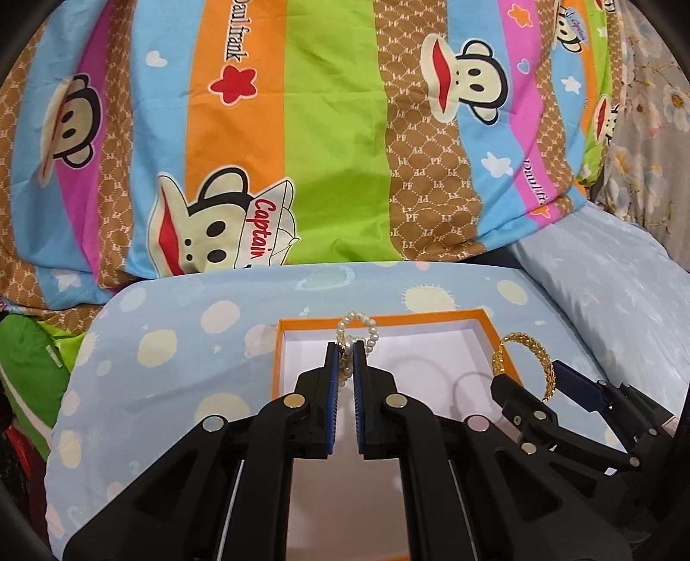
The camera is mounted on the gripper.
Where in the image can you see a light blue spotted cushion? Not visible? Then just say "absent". (173, 345)
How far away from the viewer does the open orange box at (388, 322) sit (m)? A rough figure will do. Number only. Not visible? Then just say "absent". 0.25
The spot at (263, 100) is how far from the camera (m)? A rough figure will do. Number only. 0.29
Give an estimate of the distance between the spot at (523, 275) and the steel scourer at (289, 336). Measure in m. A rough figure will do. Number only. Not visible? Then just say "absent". absent
